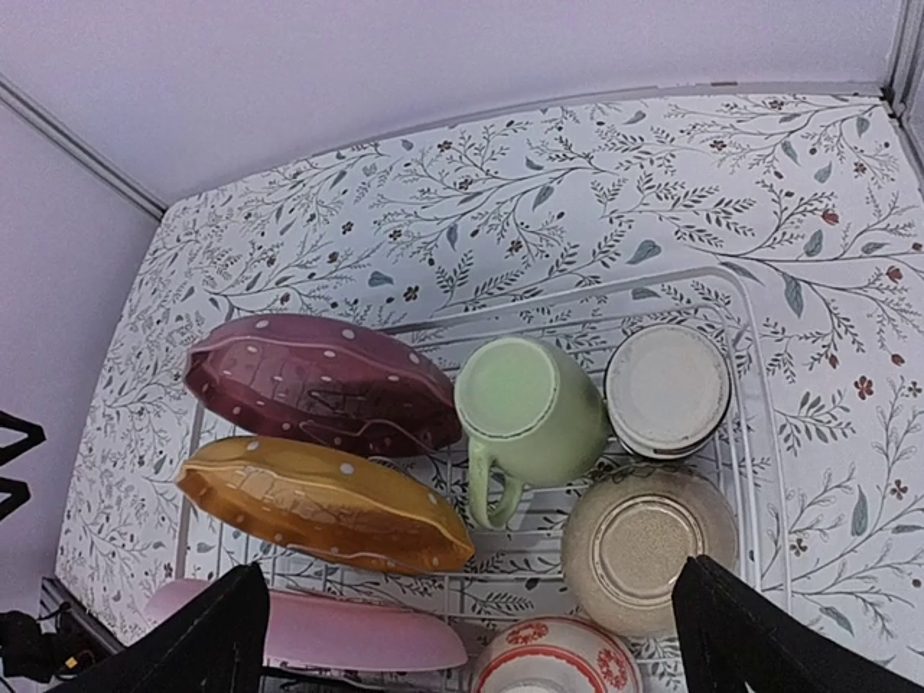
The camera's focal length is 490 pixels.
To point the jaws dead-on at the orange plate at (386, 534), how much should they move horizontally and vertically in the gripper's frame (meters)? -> left 0.051, then down 0.152
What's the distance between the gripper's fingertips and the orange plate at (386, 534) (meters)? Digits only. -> 0.224
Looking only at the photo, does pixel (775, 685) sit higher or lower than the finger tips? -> lower
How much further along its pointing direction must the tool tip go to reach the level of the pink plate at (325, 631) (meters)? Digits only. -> 0.054
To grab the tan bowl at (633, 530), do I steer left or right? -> right
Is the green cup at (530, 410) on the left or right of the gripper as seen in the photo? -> right
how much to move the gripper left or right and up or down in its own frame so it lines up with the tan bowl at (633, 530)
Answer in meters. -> right 0.086, then down 0.099
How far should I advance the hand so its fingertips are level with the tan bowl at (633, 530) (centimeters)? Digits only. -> 10.6
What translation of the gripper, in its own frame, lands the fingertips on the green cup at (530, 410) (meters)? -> right 0.031, then down 0.043, then forward 0.139
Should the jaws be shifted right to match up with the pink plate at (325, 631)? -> no
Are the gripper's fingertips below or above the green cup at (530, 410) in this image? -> below
